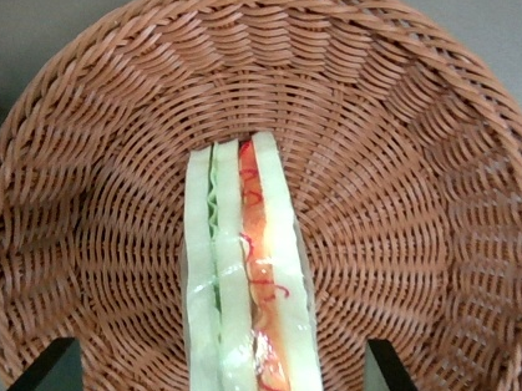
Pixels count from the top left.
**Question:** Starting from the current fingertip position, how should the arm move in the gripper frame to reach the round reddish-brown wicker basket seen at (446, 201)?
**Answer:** Right: 116 mm, up: 30 mm and forward: 114 mm.

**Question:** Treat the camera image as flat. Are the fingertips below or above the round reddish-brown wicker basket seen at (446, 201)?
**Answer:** Below.

